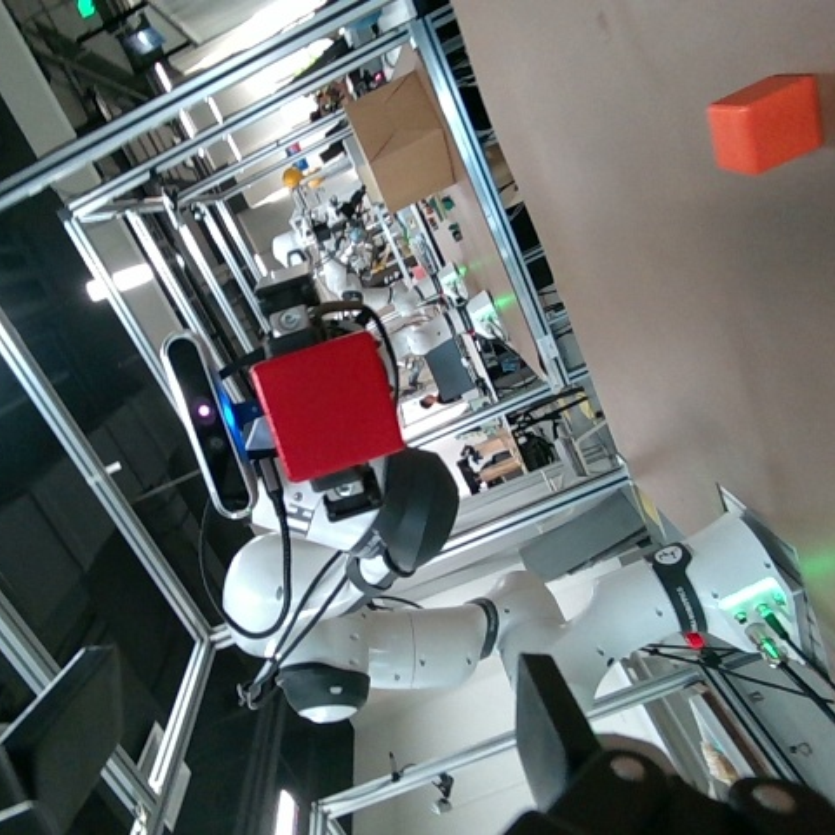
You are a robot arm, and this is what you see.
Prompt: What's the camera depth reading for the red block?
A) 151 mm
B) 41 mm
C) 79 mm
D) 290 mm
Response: D) 290 mm

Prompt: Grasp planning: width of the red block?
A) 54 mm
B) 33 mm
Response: A) 54 mm

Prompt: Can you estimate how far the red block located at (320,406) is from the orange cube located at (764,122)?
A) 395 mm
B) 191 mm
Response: A) 395 mm

